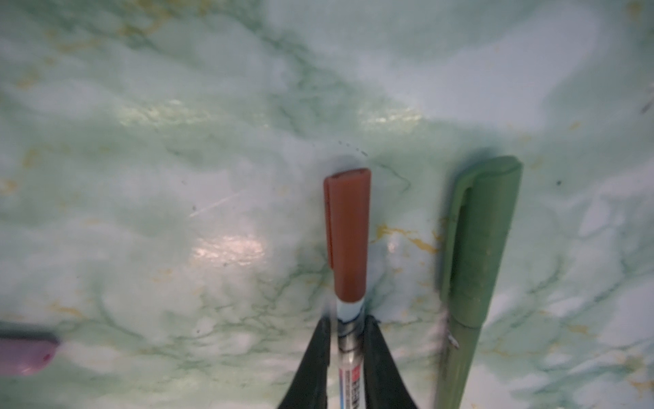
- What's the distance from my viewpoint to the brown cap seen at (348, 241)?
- 6.9 centimetres
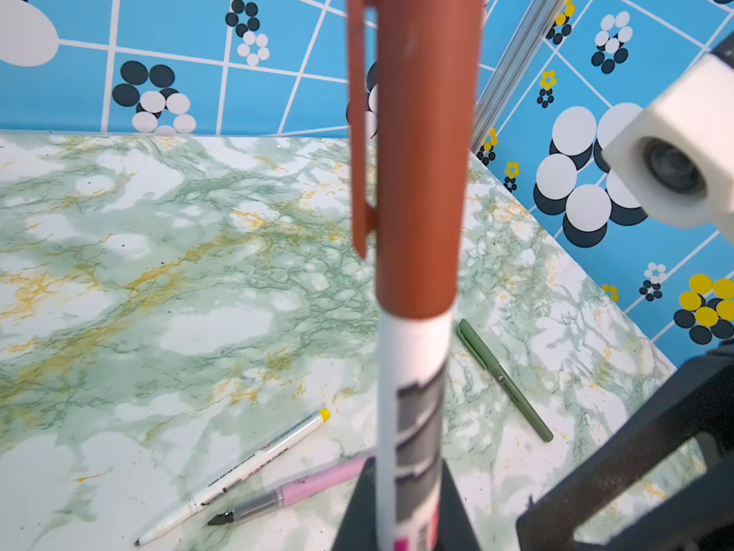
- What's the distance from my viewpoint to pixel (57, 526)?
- 22.9 centimetres
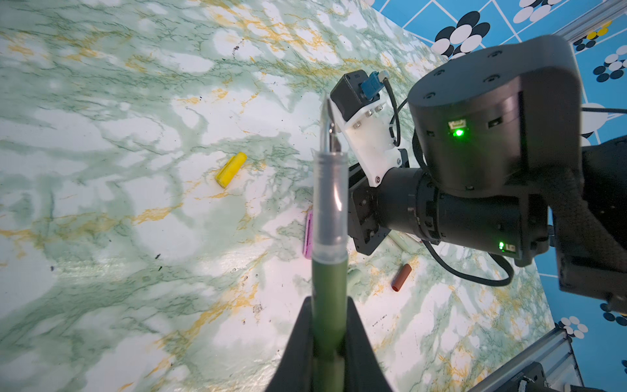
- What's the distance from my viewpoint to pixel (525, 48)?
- 10.3 centimetres
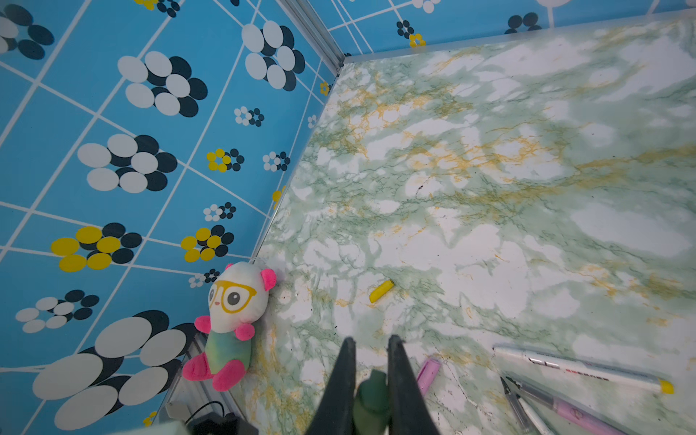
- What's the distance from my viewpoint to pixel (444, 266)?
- 32.1 centimetres
